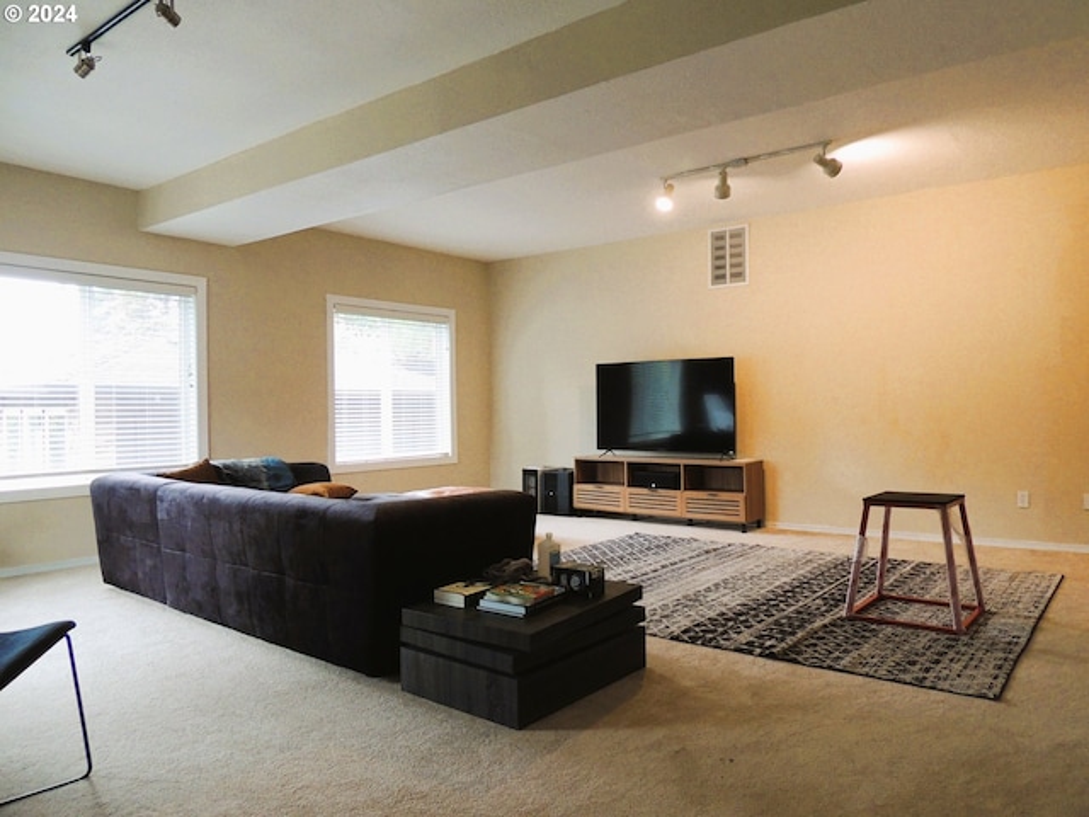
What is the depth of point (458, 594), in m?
2.715
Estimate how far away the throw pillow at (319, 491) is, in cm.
379.7
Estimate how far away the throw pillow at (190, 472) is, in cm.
423.6
